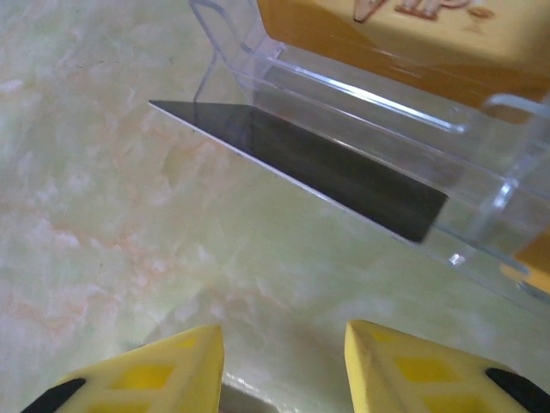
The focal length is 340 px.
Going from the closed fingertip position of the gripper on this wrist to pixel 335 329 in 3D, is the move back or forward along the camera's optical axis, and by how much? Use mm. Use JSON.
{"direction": "forward", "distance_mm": 26}

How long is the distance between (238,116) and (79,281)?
4.55 inches

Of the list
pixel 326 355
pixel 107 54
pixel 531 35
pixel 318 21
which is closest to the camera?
pixel 531 35

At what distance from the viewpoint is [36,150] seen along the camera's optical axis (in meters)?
0.197

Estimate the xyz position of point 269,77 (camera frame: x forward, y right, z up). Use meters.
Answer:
(0.146, -0.004, 0.057)

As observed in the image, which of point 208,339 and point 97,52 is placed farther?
point 97,52

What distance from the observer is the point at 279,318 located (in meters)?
0.127

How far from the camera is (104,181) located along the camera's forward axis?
6.79 inches

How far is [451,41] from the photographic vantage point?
3.04 inches

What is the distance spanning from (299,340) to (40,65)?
22.7cm

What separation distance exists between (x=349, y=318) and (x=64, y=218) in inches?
6.15

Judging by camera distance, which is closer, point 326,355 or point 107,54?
point 326,355

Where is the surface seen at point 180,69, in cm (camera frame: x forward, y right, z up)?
(16.6, -4.9, 6.9)

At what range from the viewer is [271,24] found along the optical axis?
0.112m

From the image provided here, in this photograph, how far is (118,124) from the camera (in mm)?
176

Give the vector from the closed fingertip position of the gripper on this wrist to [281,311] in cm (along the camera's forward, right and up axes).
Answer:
(3.5, 0.0, -0.3)

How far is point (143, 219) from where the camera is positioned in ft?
0.521

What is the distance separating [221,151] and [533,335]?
130mm

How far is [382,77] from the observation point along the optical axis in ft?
0.419

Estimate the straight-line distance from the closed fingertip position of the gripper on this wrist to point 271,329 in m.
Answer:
0.037

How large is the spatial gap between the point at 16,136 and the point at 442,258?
9.65 inches

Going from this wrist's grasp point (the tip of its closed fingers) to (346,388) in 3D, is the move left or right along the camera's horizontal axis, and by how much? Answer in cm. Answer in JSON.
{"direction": "right", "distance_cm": 2.3}

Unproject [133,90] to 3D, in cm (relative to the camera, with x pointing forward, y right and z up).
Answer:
(17.5, -7.6, 6.1)

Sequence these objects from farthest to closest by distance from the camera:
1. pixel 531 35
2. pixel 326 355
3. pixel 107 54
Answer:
pixel 107 54 > pixel 326 355 > pixel 531 35

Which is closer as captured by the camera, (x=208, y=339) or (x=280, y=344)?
(x=208, y=339)

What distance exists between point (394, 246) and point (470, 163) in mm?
38

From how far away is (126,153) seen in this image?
170 millimetres
